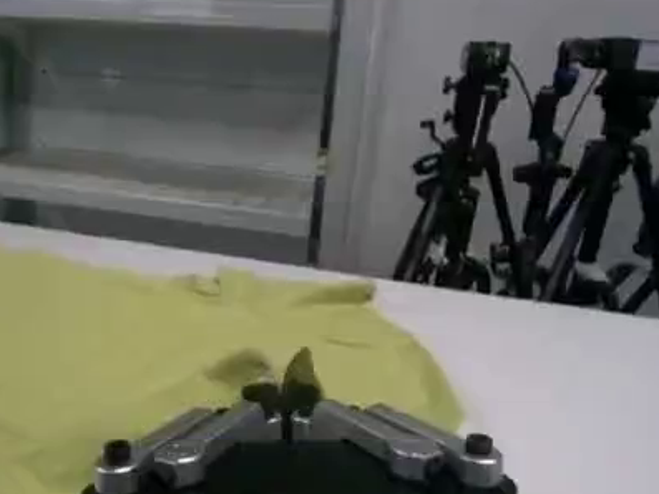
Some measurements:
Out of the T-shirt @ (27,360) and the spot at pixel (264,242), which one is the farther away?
The spot at pixel (264,242) is the more distant one.
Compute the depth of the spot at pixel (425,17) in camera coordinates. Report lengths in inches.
The spot at pixel (425,17) sits about 56.7 in away.
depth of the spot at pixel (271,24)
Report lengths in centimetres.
That's 97.8 cm.
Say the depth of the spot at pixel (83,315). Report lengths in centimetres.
The depth is 42.2 cm.
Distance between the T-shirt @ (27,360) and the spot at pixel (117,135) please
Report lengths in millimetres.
1216 mm
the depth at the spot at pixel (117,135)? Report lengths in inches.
That's 56.7 in.
